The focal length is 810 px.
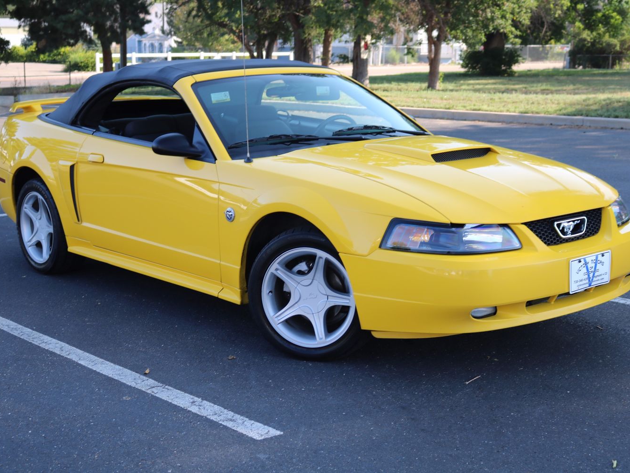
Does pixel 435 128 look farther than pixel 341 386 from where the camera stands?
Yes

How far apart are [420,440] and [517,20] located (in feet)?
112

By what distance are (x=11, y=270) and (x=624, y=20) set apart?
156 feet

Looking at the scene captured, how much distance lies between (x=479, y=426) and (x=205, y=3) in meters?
27.8

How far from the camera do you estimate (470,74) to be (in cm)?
3784

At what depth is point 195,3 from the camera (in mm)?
35982

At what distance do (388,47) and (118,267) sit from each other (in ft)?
229

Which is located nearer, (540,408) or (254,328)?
(540,408)

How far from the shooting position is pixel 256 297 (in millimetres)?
4241

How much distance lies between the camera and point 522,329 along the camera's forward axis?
4598 millimetres

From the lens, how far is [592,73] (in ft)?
115

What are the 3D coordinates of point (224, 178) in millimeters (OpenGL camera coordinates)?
(-478, 307, -4315)

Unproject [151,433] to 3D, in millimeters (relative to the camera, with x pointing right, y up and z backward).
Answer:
(-677, -820, -3382)

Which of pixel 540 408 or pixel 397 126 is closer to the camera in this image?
pixel 540 408

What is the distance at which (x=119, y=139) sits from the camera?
5035 mm

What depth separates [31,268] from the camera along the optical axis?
6.10 meters

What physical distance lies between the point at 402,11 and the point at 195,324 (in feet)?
81.8

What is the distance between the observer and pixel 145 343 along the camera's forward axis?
178 inches

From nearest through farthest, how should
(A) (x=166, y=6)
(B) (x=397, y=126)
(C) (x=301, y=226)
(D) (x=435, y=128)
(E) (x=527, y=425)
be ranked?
1. (E) (x=527, y=425)
2. (C) (x=301, y=226)
3. (B) (x=397, y=126)
4. (D) (x=435, y=128)
5. (A) (x=166, y=6)

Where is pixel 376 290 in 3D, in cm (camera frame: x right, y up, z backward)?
(28, -25, -373)

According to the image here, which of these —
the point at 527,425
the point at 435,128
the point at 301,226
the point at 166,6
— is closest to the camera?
the point at 527,425

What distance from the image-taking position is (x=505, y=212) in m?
3.71

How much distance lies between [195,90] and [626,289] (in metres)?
2.62
